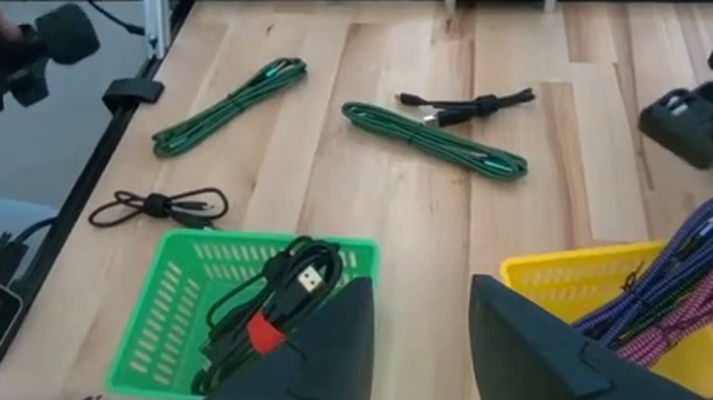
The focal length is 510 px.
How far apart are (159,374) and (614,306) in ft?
0.94

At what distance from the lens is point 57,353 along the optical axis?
1.228 feet

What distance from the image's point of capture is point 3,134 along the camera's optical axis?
5.900 feet

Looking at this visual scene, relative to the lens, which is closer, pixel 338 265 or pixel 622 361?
pixel 622 361

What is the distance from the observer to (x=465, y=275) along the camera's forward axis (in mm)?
374

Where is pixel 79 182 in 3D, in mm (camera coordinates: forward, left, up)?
(471, 252, 15)

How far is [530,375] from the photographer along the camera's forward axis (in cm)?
7.4

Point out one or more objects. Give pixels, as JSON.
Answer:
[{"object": "red band", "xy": [266, 336]}]

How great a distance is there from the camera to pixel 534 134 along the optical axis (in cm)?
44.5

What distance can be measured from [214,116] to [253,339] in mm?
245

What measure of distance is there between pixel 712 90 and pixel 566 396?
36.0 cm

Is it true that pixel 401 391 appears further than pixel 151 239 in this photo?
No

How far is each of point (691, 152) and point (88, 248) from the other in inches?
17.84

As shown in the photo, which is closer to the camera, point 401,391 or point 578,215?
point 401,391

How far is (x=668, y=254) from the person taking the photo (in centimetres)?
29.2

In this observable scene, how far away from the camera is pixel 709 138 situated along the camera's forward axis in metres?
0.30

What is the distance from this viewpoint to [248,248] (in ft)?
1.17

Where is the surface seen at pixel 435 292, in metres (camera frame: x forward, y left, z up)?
(0.368, -0.058, -0.068)
